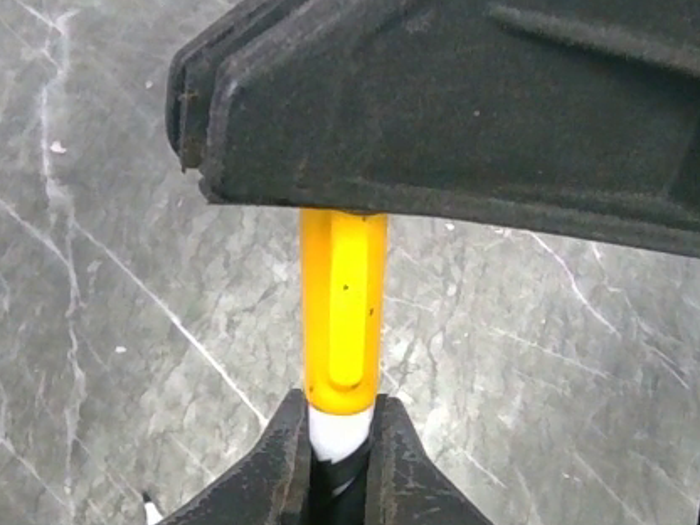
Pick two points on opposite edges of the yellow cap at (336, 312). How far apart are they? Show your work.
True span ≈ 1.0 cm
Opposite edges: (304, 310), (378, 315)
Span in the image = √((378 - 304)² + (315 - 310)²) = 74 px
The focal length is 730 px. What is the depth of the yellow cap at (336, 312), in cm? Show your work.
Distance from the camera = focal length × true span / span in the image = 730 × 1.0 / 74 = 9.9 cm
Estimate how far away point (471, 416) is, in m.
0.431
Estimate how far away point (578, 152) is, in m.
0.094
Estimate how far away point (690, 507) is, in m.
0.440
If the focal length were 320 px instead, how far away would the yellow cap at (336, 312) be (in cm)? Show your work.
Distance from the camera = focal length × true span / span in the image = 320 × 1.0 / 74 = 4.3 cm
